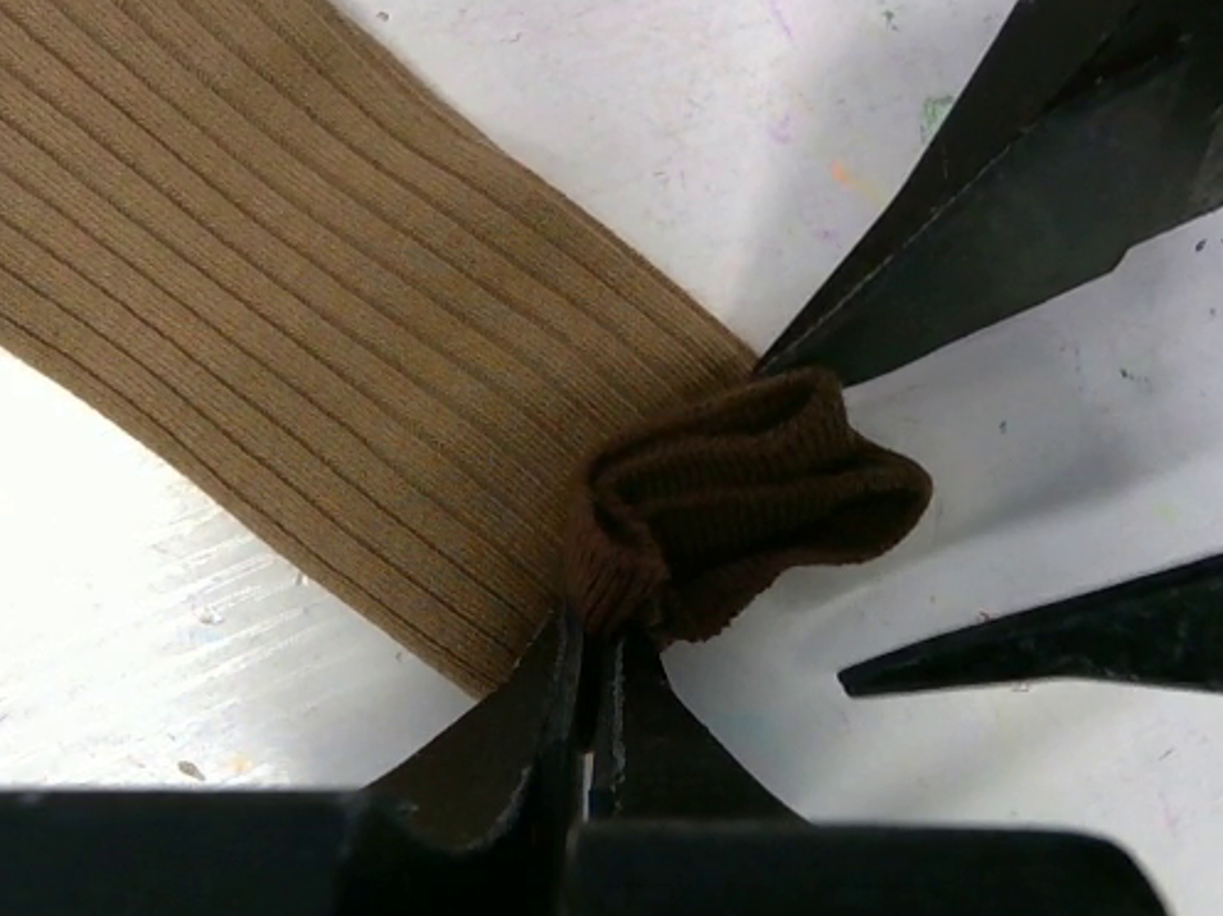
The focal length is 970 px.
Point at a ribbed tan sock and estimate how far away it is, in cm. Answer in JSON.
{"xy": [139, 156], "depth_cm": 14.0}
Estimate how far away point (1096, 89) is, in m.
0.098
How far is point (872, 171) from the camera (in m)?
0.172
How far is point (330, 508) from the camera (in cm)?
14.9
